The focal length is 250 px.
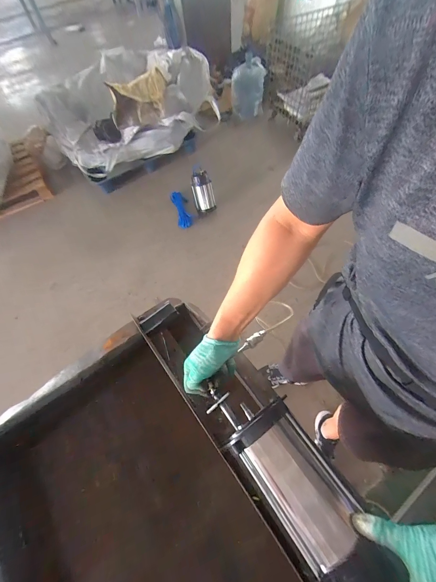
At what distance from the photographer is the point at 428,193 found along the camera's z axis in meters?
0.192

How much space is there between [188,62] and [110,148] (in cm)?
83.2

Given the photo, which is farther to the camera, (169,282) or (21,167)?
(21,167)

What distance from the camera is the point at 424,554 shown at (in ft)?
0.930

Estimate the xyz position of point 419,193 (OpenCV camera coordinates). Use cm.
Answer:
(15.7, -7.6, 19.5)

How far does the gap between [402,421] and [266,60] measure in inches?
103.20

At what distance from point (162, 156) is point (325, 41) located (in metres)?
1.544

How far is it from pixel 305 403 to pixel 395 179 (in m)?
1.210

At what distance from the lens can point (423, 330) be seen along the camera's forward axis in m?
0.264

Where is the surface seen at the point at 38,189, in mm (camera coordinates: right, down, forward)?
(-1355, -764, 1888)

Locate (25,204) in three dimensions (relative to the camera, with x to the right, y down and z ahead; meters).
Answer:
(-1.433, -0.645, 1.865)

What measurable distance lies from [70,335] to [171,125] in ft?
4.979

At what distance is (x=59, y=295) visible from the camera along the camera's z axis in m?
1.480

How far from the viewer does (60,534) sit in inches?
22.79

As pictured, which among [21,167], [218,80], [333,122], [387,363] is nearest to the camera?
[333,122]

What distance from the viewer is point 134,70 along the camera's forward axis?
2.019 meters

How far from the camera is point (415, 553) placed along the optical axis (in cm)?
28.7

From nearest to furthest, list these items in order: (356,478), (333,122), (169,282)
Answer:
(333,122) < (356,478) < (169,282)

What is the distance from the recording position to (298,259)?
415mm

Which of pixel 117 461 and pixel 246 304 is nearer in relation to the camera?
pixel 246 304

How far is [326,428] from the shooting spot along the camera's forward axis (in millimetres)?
1043

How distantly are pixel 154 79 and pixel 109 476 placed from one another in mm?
2104

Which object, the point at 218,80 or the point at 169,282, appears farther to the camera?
the point at 218,80
